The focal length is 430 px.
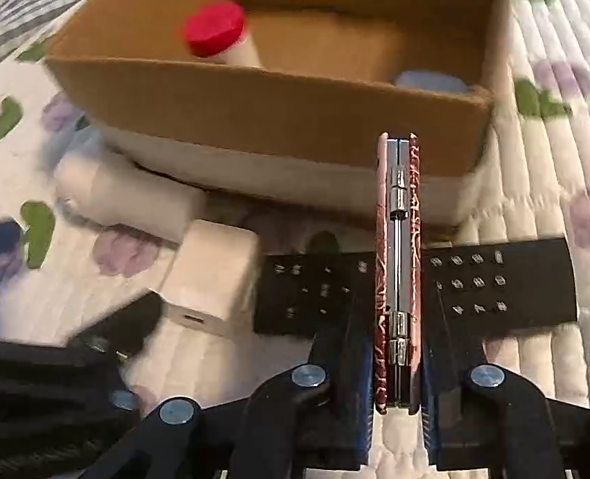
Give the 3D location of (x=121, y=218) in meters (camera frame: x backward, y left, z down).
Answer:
(-0.233, 0.101, -0.009)

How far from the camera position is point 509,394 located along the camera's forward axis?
0.069m

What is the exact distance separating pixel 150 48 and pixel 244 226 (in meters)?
0.135

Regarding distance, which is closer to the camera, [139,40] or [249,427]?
[249,427]

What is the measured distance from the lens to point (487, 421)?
6.9 centimetres

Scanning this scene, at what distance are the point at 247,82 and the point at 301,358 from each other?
0.122 metres

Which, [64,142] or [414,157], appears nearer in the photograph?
[414,157]

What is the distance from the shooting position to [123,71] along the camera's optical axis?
16.0 centimetres

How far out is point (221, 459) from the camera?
7.4 cm

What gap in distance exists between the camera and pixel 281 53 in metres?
0.293

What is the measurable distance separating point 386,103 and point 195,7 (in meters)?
0.223

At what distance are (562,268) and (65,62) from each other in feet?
0.800

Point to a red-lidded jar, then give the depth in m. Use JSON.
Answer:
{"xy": [219, 35], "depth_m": 0.205}

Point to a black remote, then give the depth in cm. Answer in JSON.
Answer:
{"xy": [500, 281], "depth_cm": 16.3}

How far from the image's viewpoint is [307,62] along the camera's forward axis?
28.3 cm

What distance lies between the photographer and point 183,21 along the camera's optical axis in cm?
27.1

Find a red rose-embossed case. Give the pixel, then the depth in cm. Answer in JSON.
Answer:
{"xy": [396, 242], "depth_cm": 10.0}

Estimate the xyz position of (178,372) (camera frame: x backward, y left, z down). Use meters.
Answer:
(-0.198, 0.059, 0.065)

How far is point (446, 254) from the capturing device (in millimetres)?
178

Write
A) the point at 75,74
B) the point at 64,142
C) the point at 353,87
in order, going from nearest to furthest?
the point at 353,87
the point at 75,74
the point at 64,142
